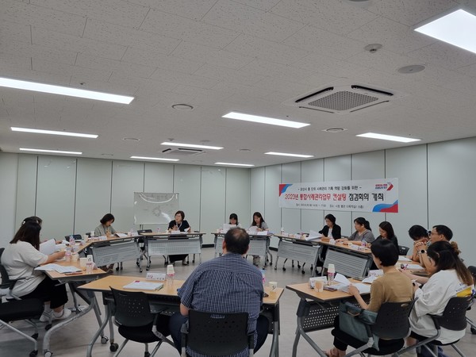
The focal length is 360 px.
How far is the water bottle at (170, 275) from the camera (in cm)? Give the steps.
Opposite edges: (171, 263), (169, 286)
Real span: about 20.2 cm
Span in pixels = sqrt((171 - 169)^2 + (286 - 263)^2) = 23 px
Depth = focal length * real span / span in pixels = 360 * 20.2 / 23 = 316.2 cm
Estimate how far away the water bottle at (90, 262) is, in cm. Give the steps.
Opposite edges: (90, 254), (90, 273)
Real span: about 18.7 cm
Span in pixels = 273 - 254 = 19 px
Depth = focal length * real span / span in pixels = 360 * 18.7 / 19 = 354.3 cm
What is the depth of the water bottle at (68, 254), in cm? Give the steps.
Opposite edges: (68, 246), (67, 261)
Real span: about 17.8 cm
Span in pixels = sqrt((68 - 67)^2 + (261 - 246)^2) = 15 px
Depth = focal length * real span / span in pixels = 360 * 17.8 / 15 = 427.2 cm
